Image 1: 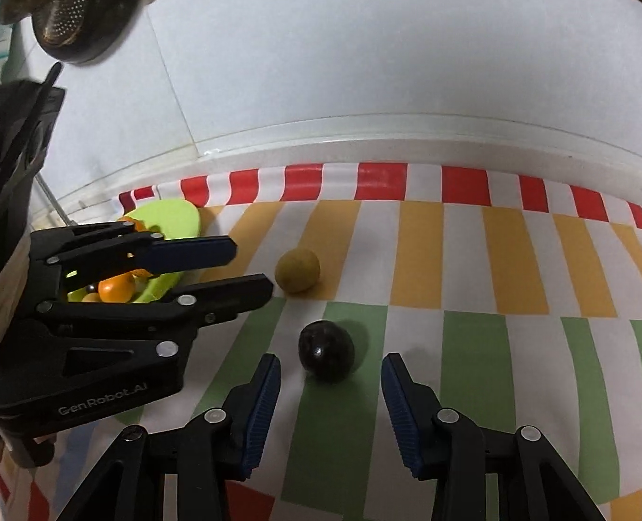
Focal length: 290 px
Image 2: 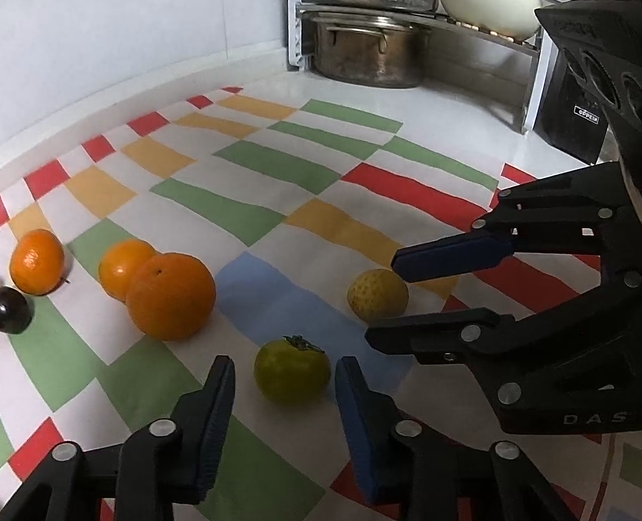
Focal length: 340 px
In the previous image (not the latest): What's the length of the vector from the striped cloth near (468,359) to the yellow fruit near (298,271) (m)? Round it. roughly 0.11 metres
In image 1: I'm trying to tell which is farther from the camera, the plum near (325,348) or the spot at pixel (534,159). The spot at pixel (534,159) is the farther one.
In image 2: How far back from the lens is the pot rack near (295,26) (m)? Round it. I'd estimate 0.45 metres.
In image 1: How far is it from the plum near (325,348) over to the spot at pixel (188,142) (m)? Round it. It's about 0.29 metres.
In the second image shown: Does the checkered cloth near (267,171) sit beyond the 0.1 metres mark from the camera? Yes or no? Yes
